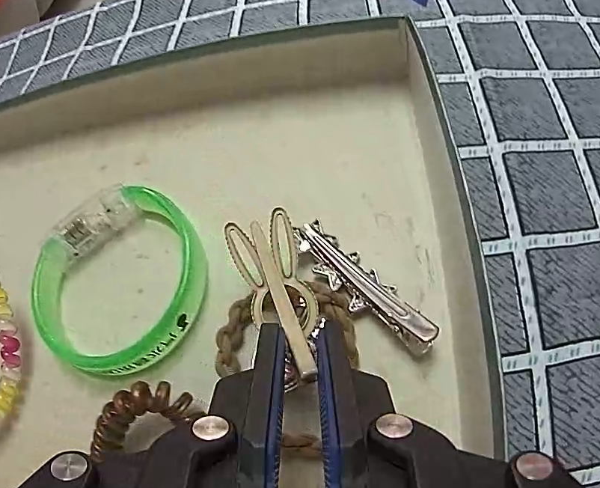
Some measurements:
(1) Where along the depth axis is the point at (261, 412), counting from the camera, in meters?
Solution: Somewhere near 0.085 m.
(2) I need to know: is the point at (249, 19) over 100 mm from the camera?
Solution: yes
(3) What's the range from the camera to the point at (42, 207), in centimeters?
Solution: About 20.2 cm.
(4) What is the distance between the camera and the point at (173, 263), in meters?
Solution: Depth: 0.174 m.
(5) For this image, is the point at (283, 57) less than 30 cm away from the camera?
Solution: yes
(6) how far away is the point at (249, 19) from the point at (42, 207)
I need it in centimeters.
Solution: It comes to 15.3 cm.
